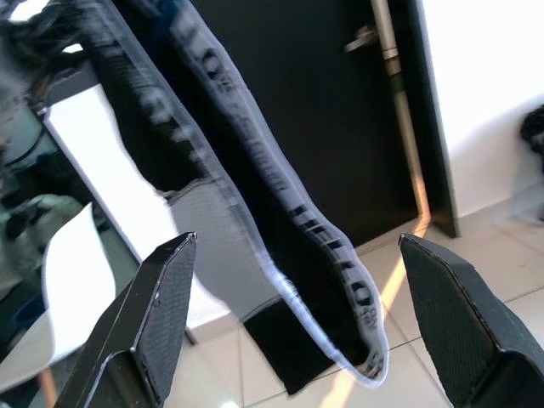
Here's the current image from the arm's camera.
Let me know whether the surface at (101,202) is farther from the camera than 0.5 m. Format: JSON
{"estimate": true}
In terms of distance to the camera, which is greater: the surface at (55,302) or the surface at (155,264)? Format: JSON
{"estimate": "surface at (55,302)"}
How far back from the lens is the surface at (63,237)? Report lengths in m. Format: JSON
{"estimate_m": 0.978}
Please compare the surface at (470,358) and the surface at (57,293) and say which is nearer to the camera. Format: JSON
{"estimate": "surface at (470,358)"}
